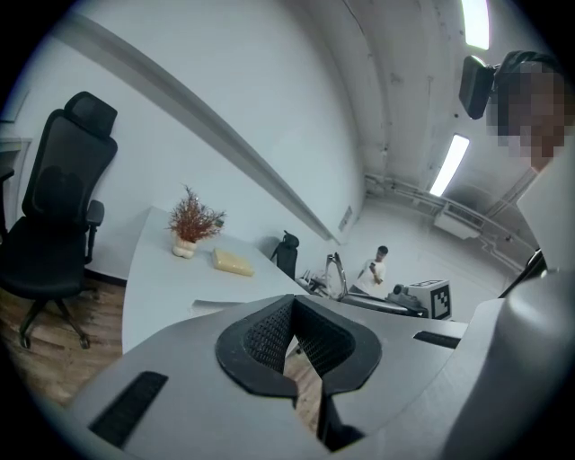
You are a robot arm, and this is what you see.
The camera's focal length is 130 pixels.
What's the length of the vector from the spot at (317, 326) to the spot at (405, 225)? Answer in meters.
3.66 m.
What's the length of the vector from the spot at (372, 235) to the spot at (315, 319)? Answer in meters.
3.48 m.
What's the length of the vector from the spot at (365, 200) to the spot at (255, 287)? Answer in meters.
3.60 m.
camera to the spot at (372, 235) distance pls
Answer in meters.
2.97 m.
